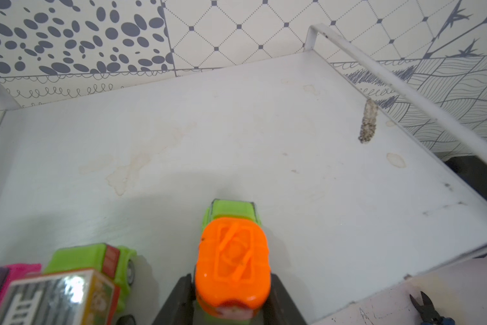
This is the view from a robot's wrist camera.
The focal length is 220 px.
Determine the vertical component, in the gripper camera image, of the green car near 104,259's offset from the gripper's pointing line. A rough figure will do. Up: 0.02 m.
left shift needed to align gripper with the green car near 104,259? Yes.
